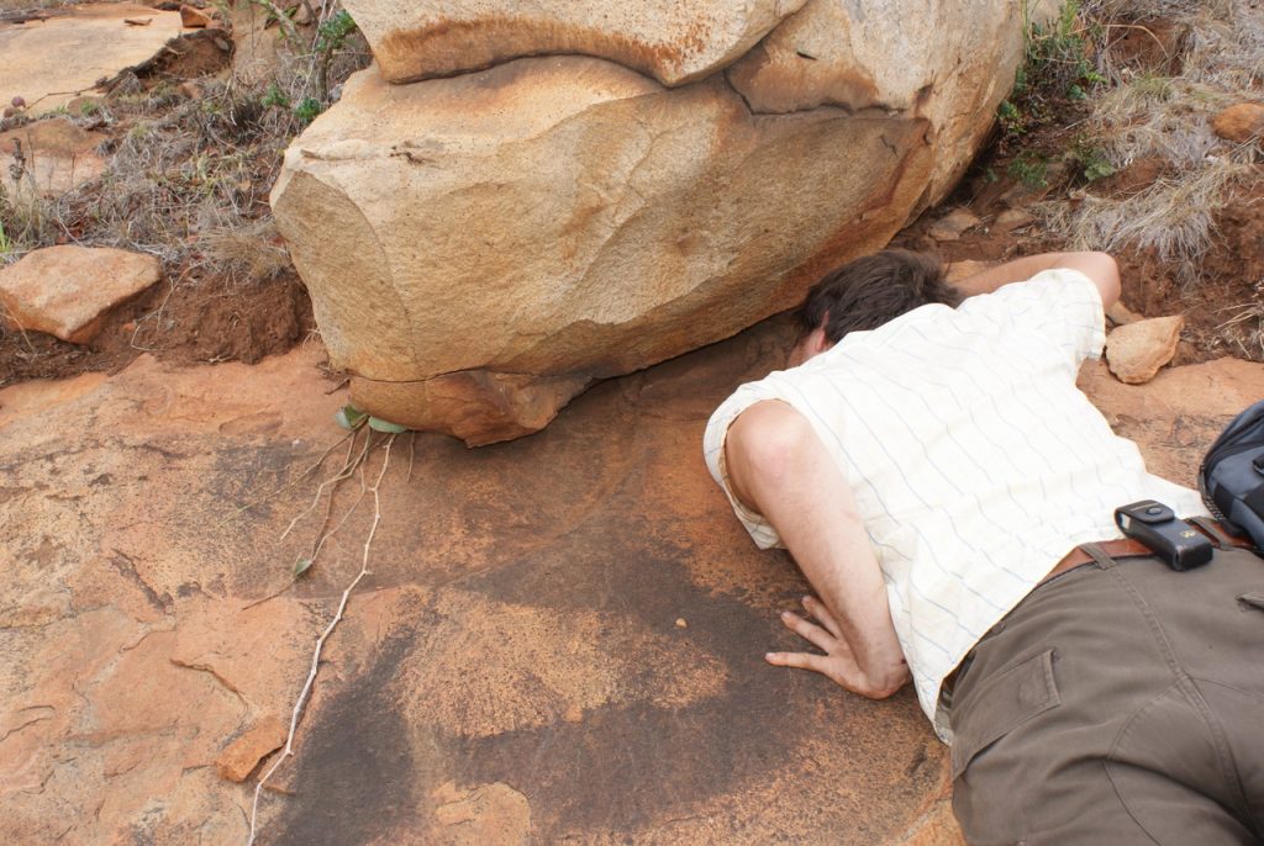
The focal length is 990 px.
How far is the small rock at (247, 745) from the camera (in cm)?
196.7
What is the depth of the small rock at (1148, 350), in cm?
291.8
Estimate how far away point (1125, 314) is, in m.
3.105
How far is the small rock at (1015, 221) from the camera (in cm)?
347.5
